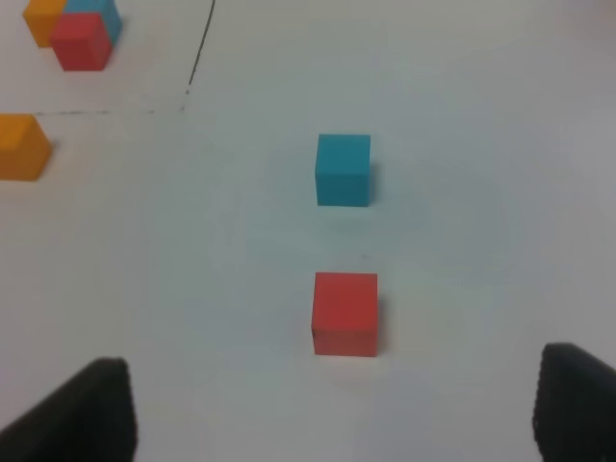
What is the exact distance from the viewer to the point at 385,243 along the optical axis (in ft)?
1.42

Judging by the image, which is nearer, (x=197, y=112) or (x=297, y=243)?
(x=297, y=243)

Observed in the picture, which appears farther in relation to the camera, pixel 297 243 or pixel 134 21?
pixel 134 21

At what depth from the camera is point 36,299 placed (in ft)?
1.37

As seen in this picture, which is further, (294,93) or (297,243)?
(294,93)

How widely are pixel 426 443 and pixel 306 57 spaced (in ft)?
1.28

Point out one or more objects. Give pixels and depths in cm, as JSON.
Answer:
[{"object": "loose teal-blue block", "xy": [344, 170], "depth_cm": 42.9}, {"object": "red block", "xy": [346, 312], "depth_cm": 35.7}, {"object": "loose orange block", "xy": [19, 146], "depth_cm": 47.2}]

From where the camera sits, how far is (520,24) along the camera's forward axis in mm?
600

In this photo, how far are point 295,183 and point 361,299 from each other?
5.87 inches

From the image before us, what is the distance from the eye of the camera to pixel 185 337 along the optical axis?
0.39 m

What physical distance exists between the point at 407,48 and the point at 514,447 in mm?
396

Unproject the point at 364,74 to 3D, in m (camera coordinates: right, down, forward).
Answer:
(0.056, -0.154, 0.561)

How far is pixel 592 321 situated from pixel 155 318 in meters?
0.29

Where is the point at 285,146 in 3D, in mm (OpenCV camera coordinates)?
(-18, -77, 505)

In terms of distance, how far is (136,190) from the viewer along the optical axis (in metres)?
0.48

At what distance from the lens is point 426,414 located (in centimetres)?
35.1

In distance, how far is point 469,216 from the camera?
44.7cm

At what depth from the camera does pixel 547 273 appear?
0.41m
